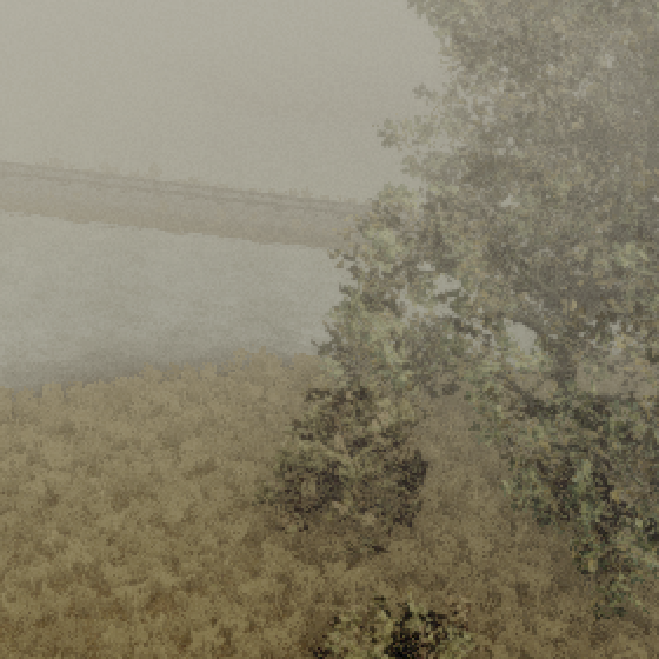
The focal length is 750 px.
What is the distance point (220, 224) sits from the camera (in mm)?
32315

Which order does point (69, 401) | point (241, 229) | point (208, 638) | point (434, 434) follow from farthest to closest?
point (241, 229)
point (434, 434)
point (69, 401)
point (208, 638)

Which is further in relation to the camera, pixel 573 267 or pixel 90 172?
pixel 90 172

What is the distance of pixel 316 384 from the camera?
2076cm

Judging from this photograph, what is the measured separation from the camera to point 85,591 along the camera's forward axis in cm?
1337

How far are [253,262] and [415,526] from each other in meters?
15.7

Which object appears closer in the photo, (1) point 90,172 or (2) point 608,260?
(2) point 608,260

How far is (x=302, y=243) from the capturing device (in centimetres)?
3296

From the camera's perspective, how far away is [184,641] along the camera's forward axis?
13270mm

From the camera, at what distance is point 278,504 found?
52.2 feet

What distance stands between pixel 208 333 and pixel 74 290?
5011 mm

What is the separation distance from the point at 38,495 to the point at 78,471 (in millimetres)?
988

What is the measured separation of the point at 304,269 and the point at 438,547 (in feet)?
53.5

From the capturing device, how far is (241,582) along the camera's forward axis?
46.1 feet

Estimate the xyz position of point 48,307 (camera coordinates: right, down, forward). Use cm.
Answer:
(-895, -77, 2311)

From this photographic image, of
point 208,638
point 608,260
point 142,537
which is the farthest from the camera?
point 608,260

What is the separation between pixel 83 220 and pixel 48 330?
10.1 meters

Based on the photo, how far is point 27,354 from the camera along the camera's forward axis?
20.3 meters

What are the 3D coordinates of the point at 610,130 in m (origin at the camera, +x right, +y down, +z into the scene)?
(5.98, -4.40, 16.59)

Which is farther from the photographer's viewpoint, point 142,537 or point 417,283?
point 417,283
